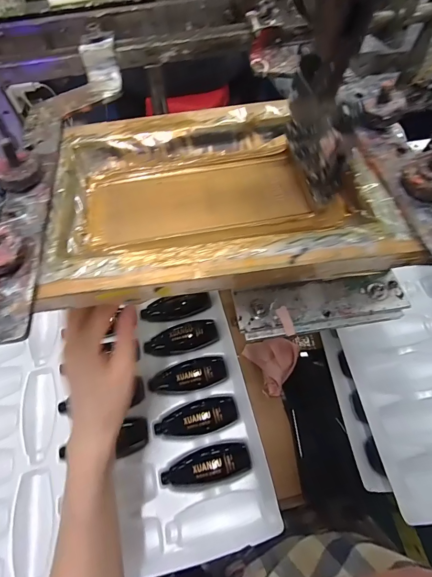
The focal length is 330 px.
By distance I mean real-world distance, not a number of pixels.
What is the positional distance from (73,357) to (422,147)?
29.53 inches

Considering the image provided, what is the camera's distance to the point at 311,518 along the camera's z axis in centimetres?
49.7

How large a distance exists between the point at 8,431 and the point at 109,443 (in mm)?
239

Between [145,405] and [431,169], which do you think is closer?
[431,169]

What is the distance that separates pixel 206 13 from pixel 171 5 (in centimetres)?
3.6

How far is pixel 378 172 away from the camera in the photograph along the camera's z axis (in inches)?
8.88

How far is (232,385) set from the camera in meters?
0.46

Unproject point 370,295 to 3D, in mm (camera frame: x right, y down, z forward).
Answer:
(127, 3, 287)

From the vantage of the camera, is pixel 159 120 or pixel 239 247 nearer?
pixel 239 247

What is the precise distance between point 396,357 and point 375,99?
0.31 metres

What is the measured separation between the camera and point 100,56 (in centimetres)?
26.5

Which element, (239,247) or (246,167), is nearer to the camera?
(239,247)

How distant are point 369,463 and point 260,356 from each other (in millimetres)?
162

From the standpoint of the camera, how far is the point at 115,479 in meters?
0.42

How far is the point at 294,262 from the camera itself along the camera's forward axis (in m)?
0.20

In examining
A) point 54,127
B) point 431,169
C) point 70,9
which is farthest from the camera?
point 70,9

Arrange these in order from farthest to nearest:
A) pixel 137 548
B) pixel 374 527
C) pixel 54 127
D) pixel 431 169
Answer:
pixel 374 527
pixel 137 548
pixel 54 127
pixel 431 169

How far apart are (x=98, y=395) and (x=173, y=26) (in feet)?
1.18

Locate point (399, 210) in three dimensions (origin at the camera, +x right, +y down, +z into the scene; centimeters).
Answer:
(11.7, -5.2, 21.4)

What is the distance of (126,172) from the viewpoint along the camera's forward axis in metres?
0.27

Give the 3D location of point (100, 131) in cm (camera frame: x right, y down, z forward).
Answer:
(-9.8, -13.4, 25.5)

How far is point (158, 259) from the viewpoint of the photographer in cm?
20.1

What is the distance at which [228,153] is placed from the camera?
0.876ft
